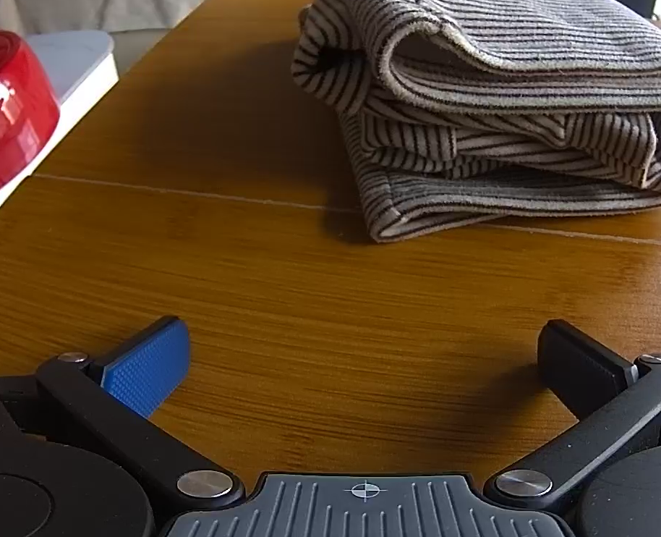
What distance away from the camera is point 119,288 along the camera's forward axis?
0.571ft

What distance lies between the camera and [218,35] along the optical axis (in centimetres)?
31.6

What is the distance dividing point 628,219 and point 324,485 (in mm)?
175

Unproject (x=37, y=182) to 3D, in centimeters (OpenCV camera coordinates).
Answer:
(-13.2, -3.5, 21.6)

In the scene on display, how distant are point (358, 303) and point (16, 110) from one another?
0.39 meters

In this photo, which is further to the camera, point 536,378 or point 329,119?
point 329,119

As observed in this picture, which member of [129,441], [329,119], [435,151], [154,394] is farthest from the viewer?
[329,119]

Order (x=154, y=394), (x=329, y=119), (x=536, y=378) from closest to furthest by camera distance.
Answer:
(x=154, y=394)
(x=536, y=378)
(x=329, y=119)

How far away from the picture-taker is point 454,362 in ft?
0.50

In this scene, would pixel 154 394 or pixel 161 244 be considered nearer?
pixel 154 394

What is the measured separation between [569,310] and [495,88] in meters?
0.07

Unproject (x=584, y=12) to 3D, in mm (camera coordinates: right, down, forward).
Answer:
(102, -100, 182)

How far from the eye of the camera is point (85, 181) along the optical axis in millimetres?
215

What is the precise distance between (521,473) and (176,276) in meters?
0.14

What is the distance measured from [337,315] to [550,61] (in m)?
0.10

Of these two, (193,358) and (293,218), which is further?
(293,218)

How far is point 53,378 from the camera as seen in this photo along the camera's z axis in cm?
8.9

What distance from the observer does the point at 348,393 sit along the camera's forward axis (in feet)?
0.48

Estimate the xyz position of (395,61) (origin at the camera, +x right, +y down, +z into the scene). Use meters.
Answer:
(0.018, -0.057, 0.142)

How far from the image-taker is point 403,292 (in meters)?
0.17

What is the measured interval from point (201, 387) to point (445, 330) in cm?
7.4

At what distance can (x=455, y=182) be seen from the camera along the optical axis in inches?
7.13

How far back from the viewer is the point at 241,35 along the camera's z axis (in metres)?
0.31
